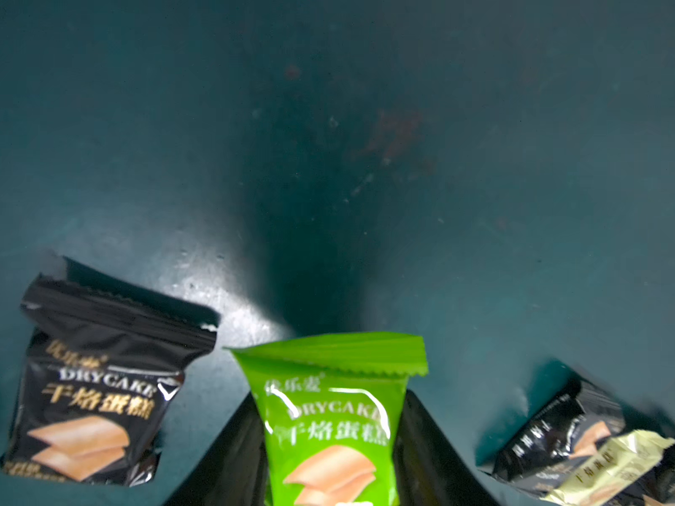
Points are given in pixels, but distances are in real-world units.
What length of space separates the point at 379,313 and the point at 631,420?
0.695 feet

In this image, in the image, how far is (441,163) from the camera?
3.80 inches

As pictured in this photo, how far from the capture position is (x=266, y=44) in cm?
7.4

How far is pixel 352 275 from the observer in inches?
4.26

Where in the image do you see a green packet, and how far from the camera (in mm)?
[333,438], 75 mm

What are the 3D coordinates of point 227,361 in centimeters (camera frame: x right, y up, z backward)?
(-4.4, -4.0, -11.4)

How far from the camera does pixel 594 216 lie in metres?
0.119

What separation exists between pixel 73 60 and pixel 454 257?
0.424ft

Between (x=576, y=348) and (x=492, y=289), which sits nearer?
(x=492, y=289)

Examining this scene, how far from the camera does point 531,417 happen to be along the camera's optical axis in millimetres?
172

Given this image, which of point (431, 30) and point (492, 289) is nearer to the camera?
point (431, 30)

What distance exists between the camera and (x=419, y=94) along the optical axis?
0.283 feet

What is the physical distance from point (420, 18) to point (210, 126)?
6.6cm

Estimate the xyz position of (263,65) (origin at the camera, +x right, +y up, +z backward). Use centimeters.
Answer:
(-2.0, 4.8, -7.6)

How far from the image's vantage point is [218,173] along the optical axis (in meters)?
0.085

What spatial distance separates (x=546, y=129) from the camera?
0.324ft

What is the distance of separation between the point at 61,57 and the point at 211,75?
0.115 feet

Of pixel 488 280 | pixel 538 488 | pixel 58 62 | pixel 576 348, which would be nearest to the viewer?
pixel 58 62
